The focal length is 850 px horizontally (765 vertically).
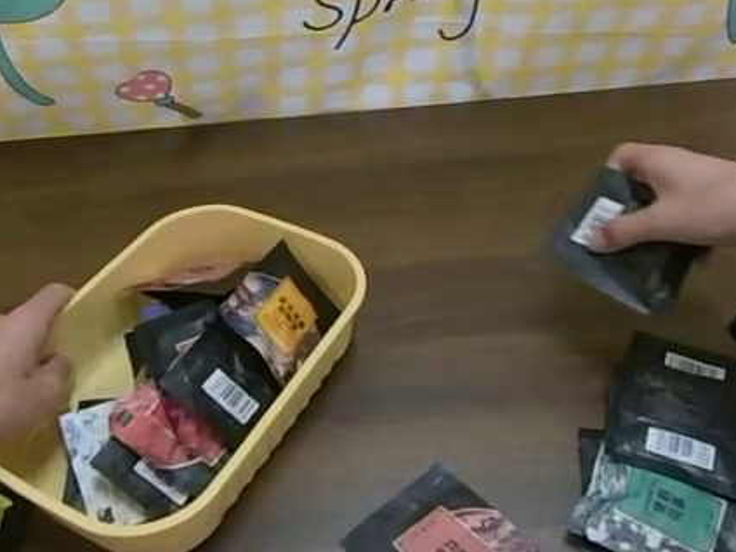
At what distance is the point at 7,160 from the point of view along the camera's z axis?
2.555 ft

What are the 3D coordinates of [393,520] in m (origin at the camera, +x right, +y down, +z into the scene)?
(0.013, 0.149, 0.506)

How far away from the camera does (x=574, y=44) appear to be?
0.760 m

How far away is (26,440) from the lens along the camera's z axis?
0.523 metres

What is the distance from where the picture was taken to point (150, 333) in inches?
20.08

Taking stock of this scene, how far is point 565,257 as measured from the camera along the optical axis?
549 mm

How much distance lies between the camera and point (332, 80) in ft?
2.493

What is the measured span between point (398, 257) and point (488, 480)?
194mm

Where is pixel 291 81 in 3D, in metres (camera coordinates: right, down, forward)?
(-0.069, -0.196, 0.748)

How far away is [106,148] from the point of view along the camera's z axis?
79.4 centimetres

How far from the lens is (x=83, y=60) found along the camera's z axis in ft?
2.168

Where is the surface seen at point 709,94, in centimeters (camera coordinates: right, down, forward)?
(33.2, -19.7, 82.8)

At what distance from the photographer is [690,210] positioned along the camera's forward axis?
1.564ft
